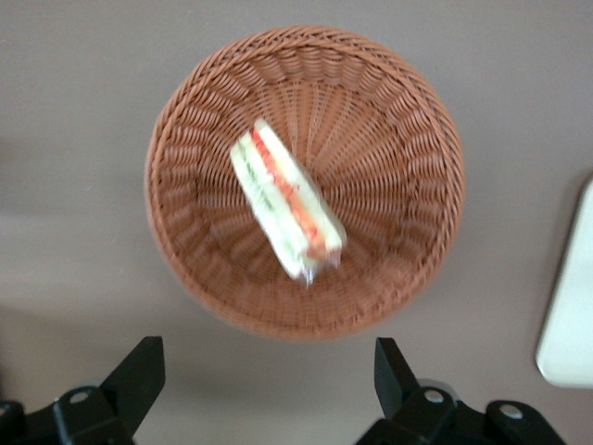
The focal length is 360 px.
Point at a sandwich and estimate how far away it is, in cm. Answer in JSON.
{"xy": [286, 211], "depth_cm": 28.6}
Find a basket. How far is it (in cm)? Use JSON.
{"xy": [195, 120], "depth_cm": 33.1}
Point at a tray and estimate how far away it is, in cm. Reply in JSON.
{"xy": [568, 315], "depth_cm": 41.6}
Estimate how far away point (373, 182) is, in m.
0.365
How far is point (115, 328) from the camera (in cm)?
43.4
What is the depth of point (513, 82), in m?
0.349
